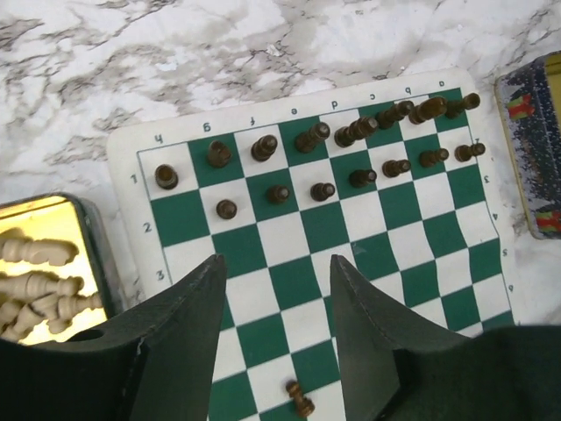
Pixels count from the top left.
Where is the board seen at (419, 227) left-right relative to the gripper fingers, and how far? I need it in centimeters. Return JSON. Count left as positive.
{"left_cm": -12}
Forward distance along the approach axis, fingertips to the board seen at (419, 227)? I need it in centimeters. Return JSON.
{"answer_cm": 13}
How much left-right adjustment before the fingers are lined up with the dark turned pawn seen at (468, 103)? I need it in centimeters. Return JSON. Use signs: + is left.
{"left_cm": -16}
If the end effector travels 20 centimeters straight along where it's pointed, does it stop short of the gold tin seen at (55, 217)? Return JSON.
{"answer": false}
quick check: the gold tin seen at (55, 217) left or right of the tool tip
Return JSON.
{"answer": "left"}
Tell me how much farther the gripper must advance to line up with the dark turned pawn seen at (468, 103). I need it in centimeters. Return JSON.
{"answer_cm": 20}
